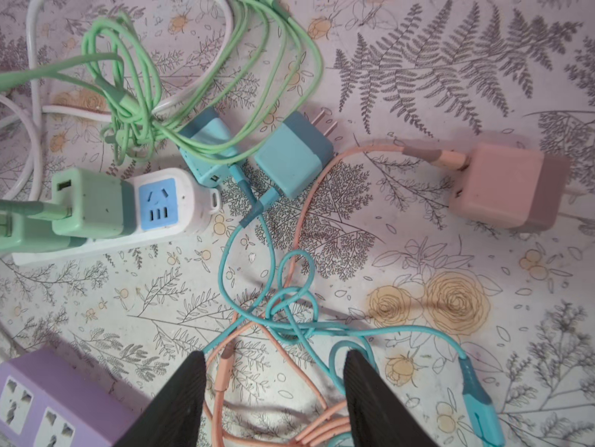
Prompt: Give me the in-plane correction for aiming the gripper at the peach-pink plug @ (501, 185).
Response: 13.3 cm right and 4.0 cm up.

Prompt: Estimate the distance from the fingertips to the white power strip @ (187, 201).
Response: The gap is 13.9 cm.

Prompt: Does the purple power strip @ (61, 397) lie closer than 52 cm to the tips of the claw?
Response: Yes.

Prompt: Tell me the along-axis distance from the gripper's tips to the peach-pink plug @ (501, 185).
Response: Estimated 8.2 cm.

